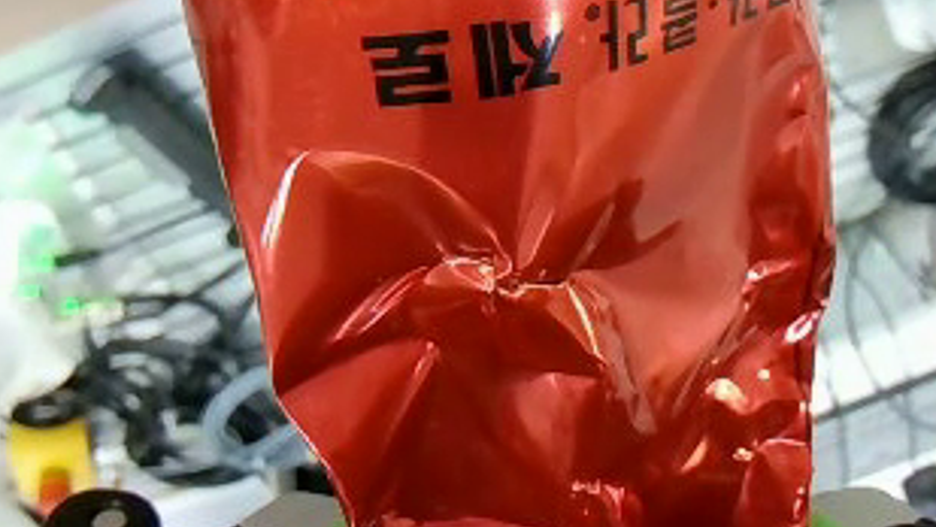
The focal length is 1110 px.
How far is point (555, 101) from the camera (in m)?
0.09
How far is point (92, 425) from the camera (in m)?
0.95
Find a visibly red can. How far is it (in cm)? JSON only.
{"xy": [513, 71], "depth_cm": 8.4}
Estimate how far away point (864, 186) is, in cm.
96.9
